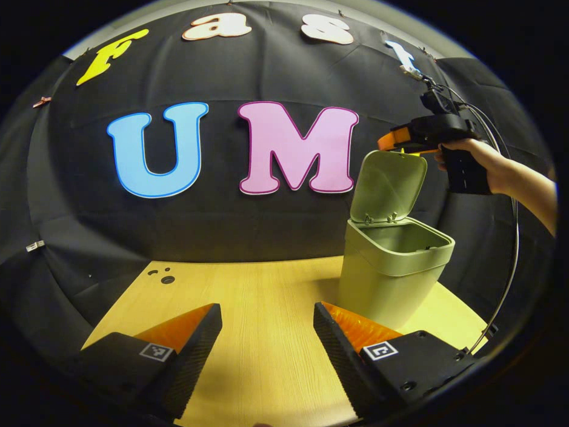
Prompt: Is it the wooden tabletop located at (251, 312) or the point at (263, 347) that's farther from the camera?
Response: The wooden tabletop located at (251, 312)

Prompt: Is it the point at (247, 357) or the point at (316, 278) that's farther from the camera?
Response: The point at (316, 278)

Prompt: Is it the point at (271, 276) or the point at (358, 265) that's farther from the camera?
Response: The point at (271, 276)

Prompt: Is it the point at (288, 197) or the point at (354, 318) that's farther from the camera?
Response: The point at (288, 197)

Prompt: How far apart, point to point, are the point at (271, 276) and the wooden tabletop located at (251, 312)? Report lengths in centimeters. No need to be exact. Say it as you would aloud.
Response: Eighteen centimetres

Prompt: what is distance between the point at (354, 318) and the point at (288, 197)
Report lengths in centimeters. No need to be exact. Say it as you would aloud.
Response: Forty-eight centimetres

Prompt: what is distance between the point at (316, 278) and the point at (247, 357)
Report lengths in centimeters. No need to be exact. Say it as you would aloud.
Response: Thirty-seven centimetres

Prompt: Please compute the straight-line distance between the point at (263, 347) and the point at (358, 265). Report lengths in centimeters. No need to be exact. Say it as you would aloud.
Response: Thirty centimetres

